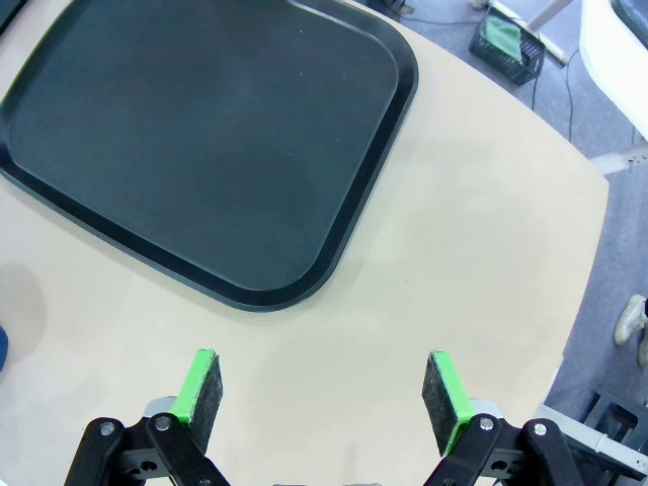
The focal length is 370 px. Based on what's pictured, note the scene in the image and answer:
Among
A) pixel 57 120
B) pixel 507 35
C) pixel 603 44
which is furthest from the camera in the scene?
pixel 507 35

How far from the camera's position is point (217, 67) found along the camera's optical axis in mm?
264

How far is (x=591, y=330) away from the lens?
4.034 feet

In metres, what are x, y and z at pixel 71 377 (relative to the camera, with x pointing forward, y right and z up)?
(0.241, -0.213, -0.106)

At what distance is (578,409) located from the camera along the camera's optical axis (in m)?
1.216

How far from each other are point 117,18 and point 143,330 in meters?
0.283

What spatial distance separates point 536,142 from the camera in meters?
0.304

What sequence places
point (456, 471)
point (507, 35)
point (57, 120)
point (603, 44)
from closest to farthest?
point (456, 471)
point (57, 120)
point (603, 44)
point (507, 35)

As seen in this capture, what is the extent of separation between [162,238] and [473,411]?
24.0 centimetres

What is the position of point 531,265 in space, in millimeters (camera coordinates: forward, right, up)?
(299, 189, -14)

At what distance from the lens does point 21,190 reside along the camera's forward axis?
23.9 cm

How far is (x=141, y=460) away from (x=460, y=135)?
12.35 inches

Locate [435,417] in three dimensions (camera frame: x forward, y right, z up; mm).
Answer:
(100, 34, -51)

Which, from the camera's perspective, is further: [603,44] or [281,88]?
[603,44]

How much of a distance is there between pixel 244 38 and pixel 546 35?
1.755m

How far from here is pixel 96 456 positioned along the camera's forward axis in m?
0.073

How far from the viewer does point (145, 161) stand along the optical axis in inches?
10.02

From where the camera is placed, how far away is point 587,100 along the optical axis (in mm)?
1333

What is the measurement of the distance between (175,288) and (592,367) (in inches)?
65.89

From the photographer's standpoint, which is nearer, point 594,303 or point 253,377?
point 253,377

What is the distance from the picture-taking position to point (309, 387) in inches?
10.62

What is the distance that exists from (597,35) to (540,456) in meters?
0.578
